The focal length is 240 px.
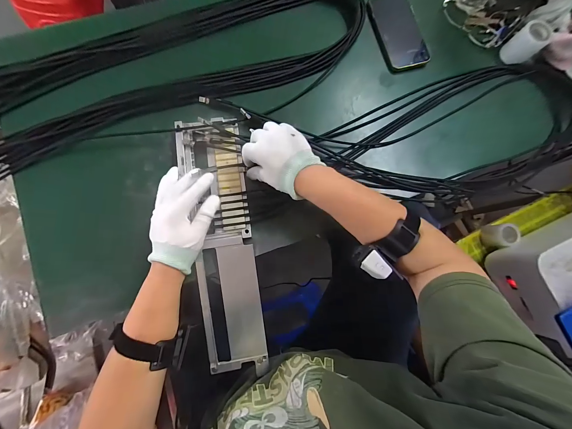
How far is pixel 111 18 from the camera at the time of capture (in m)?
0.45

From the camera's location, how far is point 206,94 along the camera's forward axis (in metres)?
0.41

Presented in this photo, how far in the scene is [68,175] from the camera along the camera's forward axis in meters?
0.38

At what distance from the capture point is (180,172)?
1.237 feet

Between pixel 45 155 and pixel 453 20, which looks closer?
pixel 45 155

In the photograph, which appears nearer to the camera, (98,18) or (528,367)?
(528,367)

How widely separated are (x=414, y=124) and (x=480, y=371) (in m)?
0.39

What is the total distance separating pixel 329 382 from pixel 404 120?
43.0 centimetres

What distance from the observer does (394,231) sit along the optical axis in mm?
312

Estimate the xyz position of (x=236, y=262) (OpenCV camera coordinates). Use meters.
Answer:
(-0.075, 0.074, 0.367)

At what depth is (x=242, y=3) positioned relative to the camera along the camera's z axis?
44.5cm

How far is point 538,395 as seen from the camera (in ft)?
0.56

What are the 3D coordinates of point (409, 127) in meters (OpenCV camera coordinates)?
(0.225, -0.159, 0.439)

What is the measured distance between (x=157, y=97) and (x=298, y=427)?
0.51 m

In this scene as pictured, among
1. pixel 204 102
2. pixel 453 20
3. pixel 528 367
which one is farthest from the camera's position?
pixel 453 20

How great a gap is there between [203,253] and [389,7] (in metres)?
0.59

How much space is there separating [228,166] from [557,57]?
0.63 m

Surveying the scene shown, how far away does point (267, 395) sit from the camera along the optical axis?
0.33 m

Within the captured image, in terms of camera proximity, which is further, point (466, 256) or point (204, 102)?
point (204, 102)

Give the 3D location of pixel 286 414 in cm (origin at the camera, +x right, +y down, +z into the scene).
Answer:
(0.1, 23.1, 27.9)

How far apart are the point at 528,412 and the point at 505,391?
16 millimetres

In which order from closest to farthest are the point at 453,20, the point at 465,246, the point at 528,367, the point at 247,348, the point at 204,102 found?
the point at 528,367 < the point at 247,348 < the point at 204,102 < the point at 453,20 < the point at 465,246

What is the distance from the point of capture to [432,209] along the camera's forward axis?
1.21 m
